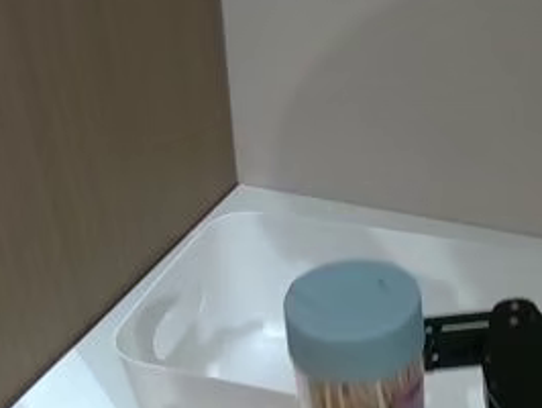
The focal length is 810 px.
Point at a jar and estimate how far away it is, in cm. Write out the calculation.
Position in the image: (353, 315)
Edge pixels: (298, 377), (422, 377)
Size in the image = 422 - 298 = 124 px
True size ≈ 4.6 cm
Distance from the camera = focal length × true size / size in the image = 810 × 4.6 / 124 = 30.0 cm
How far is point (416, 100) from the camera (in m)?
0.804
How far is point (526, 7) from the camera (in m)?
0.722
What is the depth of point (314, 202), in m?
0.896
